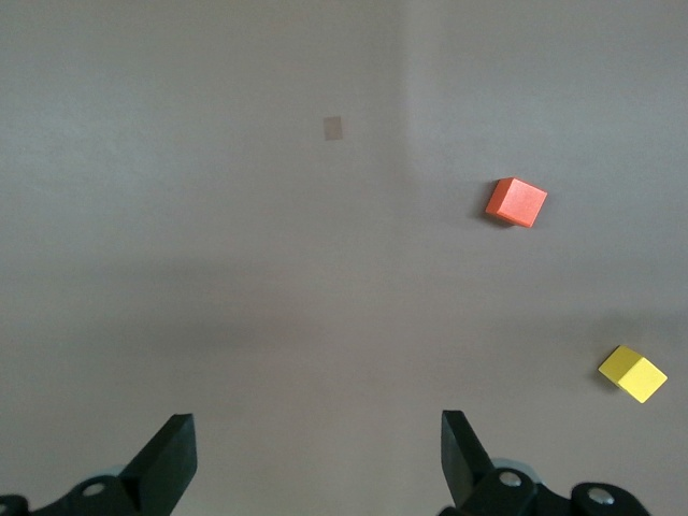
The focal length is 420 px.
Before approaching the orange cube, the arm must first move 223 mm to the right and 107 mm up.
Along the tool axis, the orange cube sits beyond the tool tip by 368 mm.
